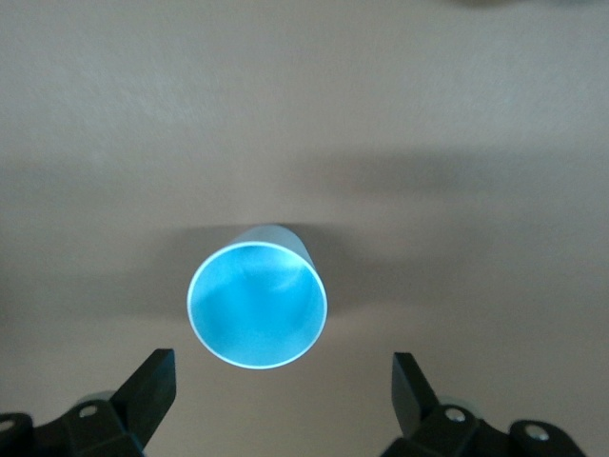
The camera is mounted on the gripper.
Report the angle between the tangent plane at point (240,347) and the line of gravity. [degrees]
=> 9
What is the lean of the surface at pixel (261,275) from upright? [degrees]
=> 84
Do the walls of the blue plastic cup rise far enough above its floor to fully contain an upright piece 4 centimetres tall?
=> yes
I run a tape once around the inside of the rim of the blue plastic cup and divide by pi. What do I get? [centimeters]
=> 7
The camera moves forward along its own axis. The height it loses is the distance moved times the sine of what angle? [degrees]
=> 75
